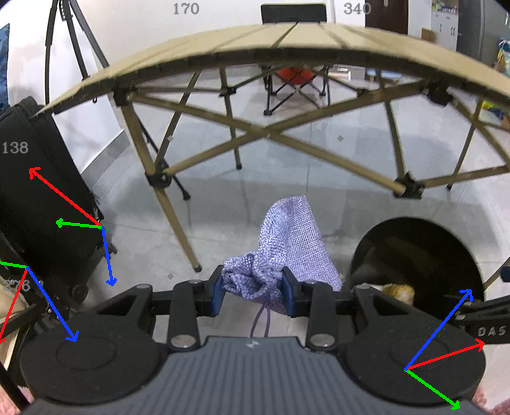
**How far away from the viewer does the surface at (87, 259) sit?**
Approx. 55.4 cm

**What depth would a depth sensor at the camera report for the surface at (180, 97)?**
Approx. 153.0 cm

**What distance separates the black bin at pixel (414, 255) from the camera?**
Approx. 33.3 cm

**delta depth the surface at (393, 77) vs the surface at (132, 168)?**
Approx. 41.3 cm

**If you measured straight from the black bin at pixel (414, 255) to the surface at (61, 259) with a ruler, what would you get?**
Approx. 79.4 cm

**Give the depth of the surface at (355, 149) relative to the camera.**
Approx. 86.4 cm

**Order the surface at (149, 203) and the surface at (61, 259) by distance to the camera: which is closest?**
The surface at (61, 259)

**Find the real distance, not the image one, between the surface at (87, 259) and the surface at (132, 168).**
Approx. 53.2 cm

